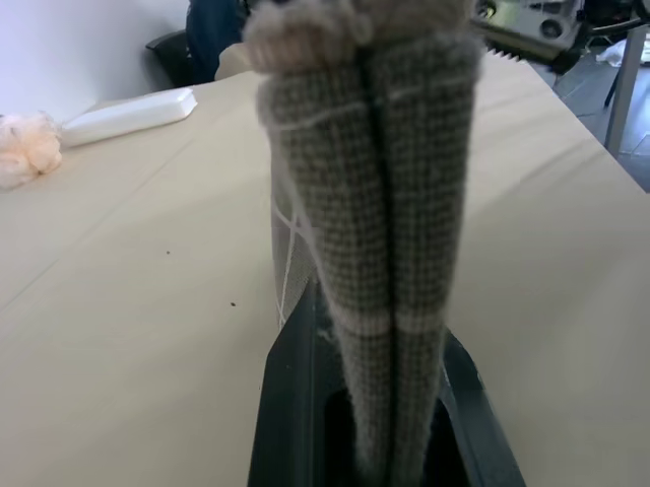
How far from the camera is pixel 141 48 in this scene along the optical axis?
984mm

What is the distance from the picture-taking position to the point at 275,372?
0.064 meters

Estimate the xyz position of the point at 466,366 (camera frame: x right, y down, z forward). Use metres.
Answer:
(0.023, 0.020, 0.065)

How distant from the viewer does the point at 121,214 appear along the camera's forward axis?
35.1 cm

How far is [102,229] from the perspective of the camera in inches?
13.12

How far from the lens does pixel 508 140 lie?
310 mm

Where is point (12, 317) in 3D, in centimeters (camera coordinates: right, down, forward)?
(-20.7, 4.8, 25.7)

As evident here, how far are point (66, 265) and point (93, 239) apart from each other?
0.107ft

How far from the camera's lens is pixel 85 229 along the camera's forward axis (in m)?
0.341

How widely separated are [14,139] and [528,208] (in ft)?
1.770

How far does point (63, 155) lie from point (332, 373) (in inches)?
24.82

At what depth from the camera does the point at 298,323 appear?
0.071m

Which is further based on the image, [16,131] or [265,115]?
[16,131]

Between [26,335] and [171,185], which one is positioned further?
[171,185]

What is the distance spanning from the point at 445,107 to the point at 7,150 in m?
0.568

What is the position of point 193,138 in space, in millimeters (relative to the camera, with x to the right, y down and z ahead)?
(-163, -131, 487)

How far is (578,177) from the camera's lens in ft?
0.835

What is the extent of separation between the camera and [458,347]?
0.222ft

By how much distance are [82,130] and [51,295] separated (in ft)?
1.282

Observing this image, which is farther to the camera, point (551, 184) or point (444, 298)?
point (551, 184)

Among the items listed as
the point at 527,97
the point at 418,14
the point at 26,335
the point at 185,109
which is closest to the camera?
the point at 418,14

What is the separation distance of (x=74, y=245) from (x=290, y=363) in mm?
328

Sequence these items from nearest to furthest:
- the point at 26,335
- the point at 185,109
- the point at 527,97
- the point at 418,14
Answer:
the point at 418,14 → the point at 26,335 → the point at 527,97 → the point at 185,109
